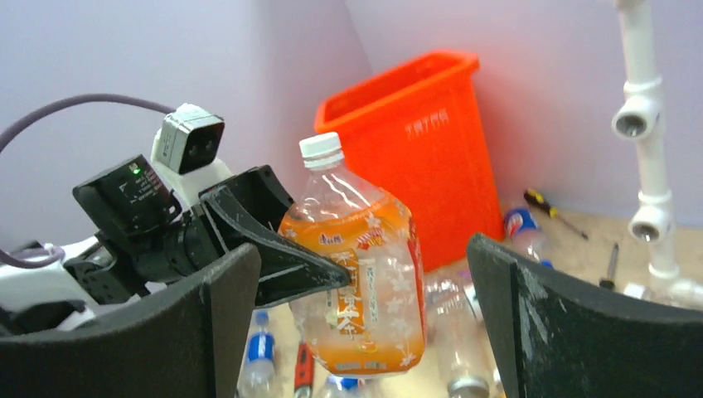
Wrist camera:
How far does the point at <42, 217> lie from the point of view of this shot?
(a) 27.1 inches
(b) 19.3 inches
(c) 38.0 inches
a
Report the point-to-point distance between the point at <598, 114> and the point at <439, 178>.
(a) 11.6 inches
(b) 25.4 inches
a
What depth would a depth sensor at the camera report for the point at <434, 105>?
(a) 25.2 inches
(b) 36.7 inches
a
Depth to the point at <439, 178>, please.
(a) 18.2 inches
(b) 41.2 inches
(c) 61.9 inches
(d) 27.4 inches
d
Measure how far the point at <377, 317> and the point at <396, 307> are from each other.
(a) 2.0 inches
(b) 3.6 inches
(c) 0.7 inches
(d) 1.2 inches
c
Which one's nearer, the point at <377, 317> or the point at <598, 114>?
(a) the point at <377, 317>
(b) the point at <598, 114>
a
